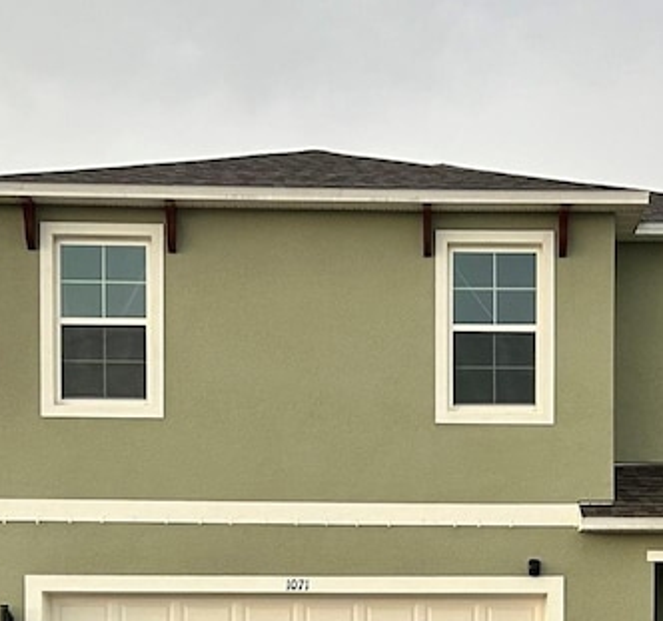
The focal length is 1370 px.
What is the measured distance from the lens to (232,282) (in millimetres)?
13993

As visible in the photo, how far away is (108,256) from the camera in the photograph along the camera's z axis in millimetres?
14072

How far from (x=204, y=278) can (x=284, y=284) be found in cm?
80

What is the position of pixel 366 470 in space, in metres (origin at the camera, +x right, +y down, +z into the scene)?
(0.35, 1.60, 13.65)

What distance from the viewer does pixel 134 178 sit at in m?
14.1

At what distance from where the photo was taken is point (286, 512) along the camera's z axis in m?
13.6

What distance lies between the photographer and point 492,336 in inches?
544

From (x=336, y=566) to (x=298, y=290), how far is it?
281cm

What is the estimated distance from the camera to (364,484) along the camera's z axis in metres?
13.6

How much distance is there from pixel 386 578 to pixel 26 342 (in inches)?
168

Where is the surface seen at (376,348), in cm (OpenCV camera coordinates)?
(46, 38, 1384)

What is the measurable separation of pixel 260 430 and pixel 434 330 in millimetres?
2017

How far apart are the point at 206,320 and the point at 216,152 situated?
5436mm

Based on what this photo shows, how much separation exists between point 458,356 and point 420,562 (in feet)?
6.93

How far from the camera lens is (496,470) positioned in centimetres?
1358

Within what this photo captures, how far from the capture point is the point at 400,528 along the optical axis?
13.5m

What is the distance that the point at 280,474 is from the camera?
13699mm

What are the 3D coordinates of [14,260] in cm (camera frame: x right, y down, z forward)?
(-314, -48, 1401)
